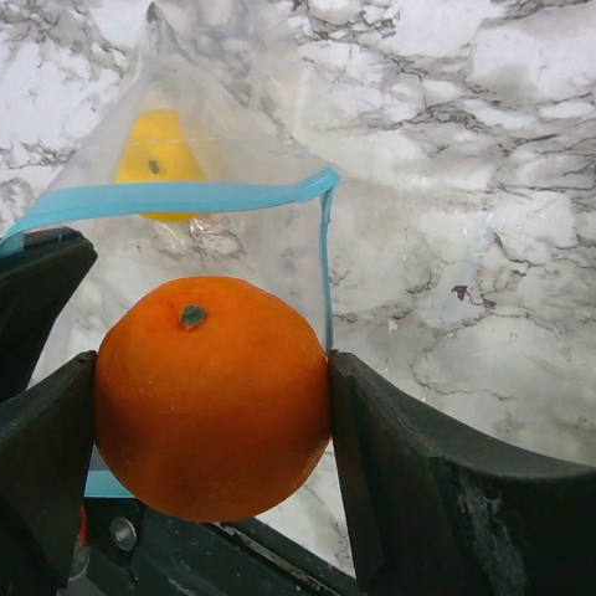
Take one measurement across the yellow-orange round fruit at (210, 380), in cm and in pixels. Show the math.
Physical size ≈ 6.6 cm
Endpoints: (207, 277), (215, 520)
Size in the image = √((215 - 207)² + (520 - 277)²) = 243 px
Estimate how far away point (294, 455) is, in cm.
12.4
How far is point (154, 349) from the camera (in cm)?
12.5
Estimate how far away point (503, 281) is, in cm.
27.6
